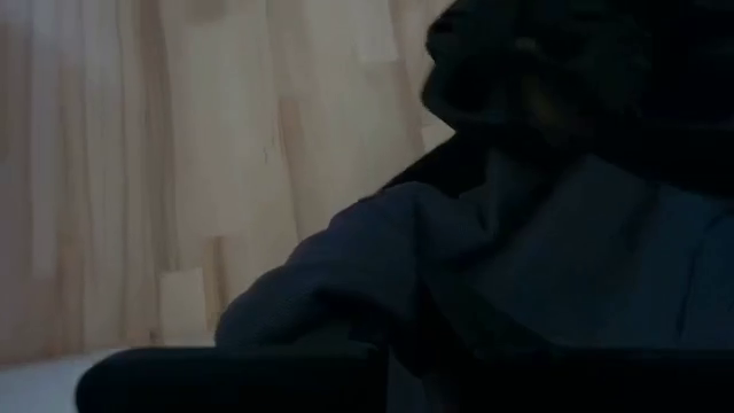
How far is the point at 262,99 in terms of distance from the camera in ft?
1.26

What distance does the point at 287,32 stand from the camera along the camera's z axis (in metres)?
0.40

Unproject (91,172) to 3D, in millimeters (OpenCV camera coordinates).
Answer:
(-276, -37, 364)

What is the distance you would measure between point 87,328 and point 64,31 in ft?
1.02

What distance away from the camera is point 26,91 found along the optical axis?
1.243 ft

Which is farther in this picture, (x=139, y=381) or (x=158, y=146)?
(x=158, y=146)

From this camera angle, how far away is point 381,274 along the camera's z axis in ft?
0.29

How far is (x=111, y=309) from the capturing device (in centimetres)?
33.8

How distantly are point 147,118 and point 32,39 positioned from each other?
0.514ft

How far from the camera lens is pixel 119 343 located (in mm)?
332

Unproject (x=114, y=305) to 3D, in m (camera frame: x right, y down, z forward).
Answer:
(-0.236, 0.088, 0.339)

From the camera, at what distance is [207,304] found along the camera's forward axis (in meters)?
0.34

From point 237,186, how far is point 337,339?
33.2 centimetres

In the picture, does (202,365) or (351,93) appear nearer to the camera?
(202,365)

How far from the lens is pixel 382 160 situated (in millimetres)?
376

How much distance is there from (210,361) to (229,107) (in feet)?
1.28

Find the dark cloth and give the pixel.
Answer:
(504, 252)
